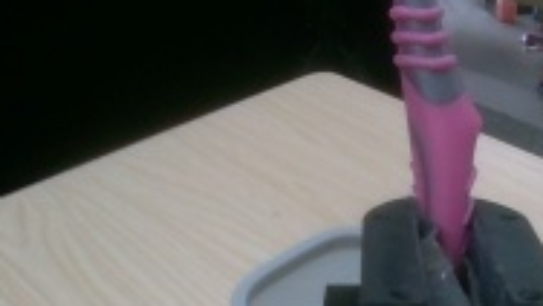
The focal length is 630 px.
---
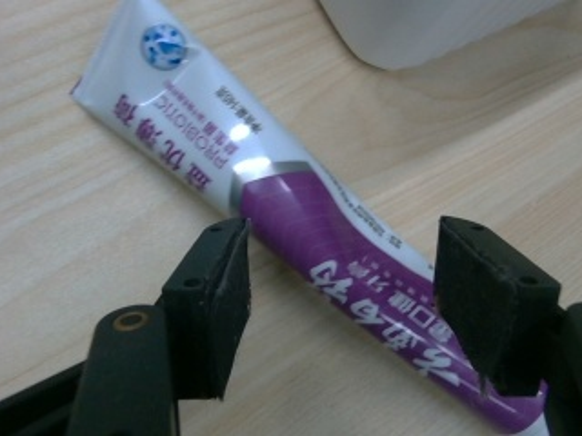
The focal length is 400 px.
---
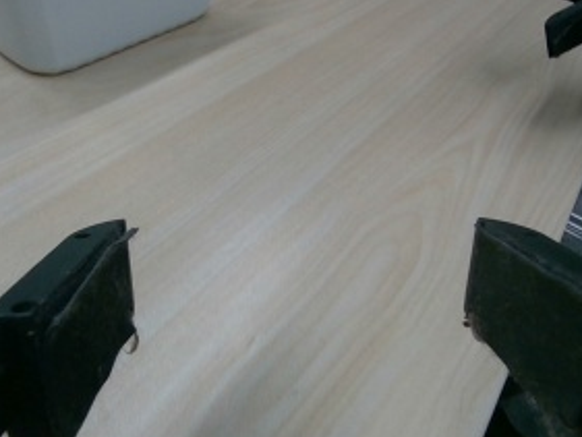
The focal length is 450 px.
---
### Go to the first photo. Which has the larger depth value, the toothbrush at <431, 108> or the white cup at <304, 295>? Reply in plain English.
The white cup, I'd say.

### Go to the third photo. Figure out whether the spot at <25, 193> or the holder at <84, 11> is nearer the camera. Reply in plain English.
Closer: the spot at <25, 193>

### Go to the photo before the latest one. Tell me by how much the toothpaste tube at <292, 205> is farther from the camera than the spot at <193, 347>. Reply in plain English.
4.5 cm farther.

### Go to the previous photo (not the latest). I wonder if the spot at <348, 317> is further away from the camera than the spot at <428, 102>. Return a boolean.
false

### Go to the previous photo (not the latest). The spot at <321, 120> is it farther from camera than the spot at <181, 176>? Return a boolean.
true

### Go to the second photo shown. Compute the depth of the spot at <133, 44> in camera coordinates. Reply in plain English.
It's roughly 11.7 cm from the lens.

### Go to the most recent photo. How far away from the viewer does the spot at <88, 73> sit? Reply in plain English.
25.6 cm or so.

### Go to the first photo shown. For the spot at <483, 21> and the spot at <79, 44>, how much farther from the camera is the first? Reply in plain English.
Around 153.3 cm deeper.

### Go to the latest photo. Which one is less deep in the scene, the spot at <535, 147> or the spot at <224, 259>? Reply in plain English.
It's the spot at <224, 259>.

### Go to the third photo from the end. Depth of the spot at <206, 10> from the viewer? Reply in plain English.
112.5 cm.

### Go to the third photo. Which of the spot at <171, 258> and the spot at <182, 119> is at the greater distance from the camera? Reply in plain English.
The spot at <182, 119> is the more distant one.

